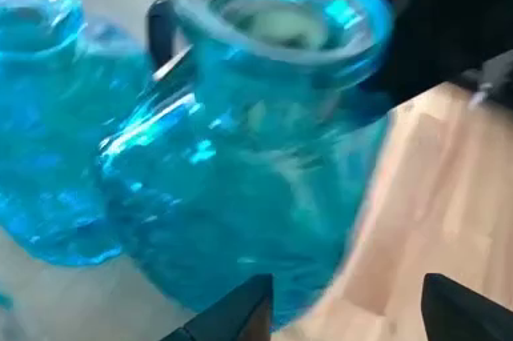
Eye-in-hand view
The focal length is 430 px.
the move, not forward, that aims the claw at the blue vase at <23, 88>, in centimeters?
9.3 centimeters to the left and 4.8 centimeters up in the end effector's frame.

